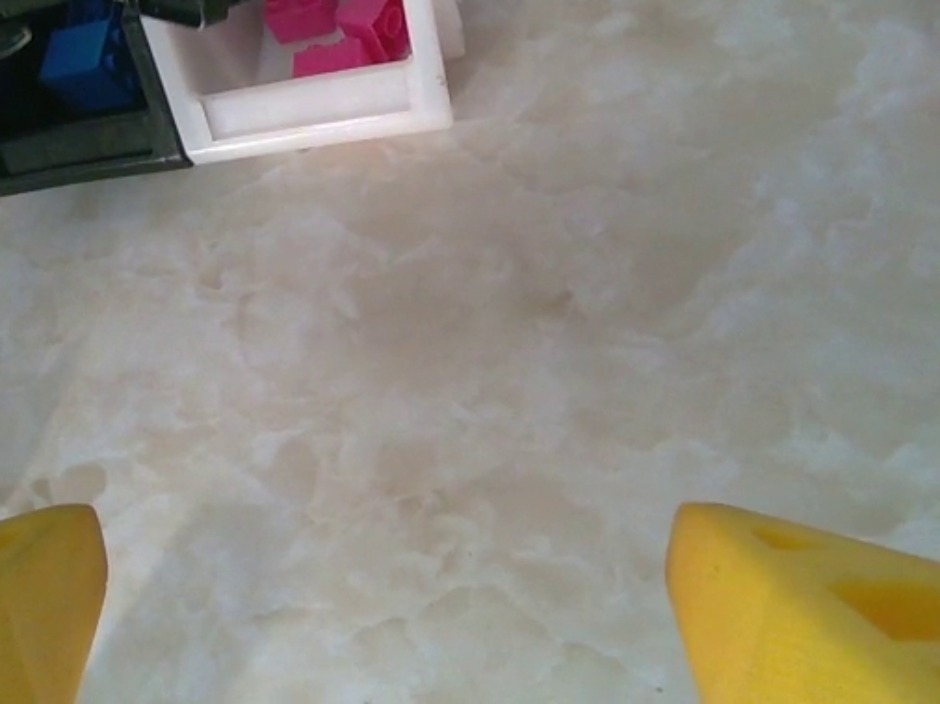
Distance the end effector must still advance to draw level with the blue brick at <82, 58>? 12.4 inches
